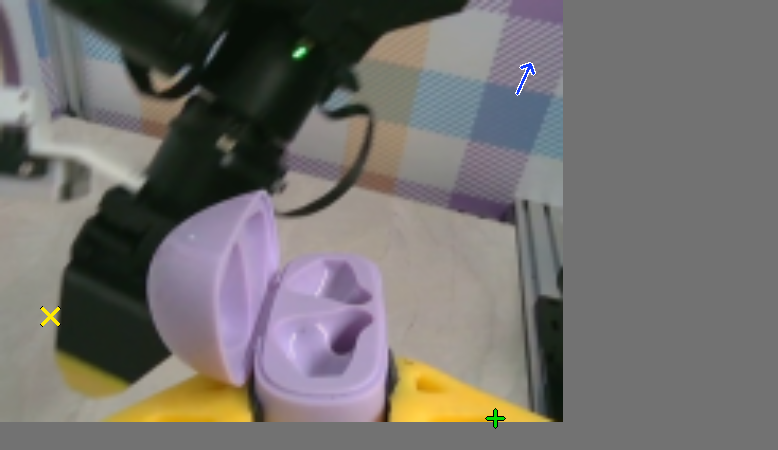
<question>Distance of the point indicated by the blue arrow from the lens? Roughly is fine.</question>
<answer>24 in.</answer>
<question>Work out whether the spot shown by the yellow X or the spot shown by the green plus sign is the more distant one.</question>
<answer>The spot shown by the yellow X.</answer>
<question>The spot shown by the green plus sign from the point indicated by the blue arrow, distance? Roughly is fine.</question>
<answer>26 in.</answer>
